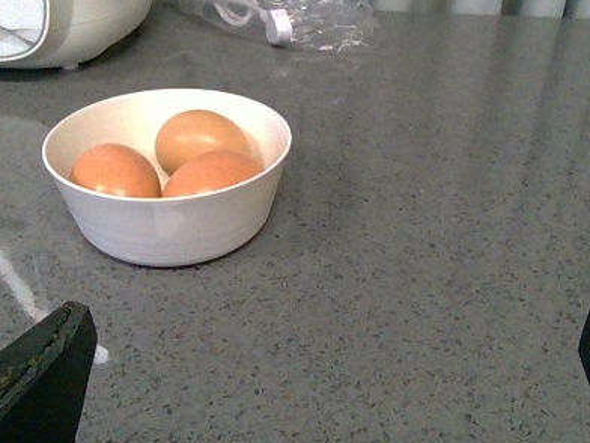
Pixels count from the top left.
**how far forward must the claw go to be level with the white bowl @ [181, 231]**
~13.8 centimeters

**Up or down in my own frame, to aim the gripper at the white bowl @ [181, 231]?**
down

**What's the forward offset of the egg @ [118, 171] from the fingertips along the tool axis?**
~16.7 centimeters

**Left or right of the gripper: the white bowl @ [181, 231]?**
left

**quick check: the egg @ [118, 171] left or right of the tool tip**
left

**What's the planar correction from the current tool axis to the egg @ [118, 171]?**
left by 8.2 centimeters, then down by 6.2 centimeters

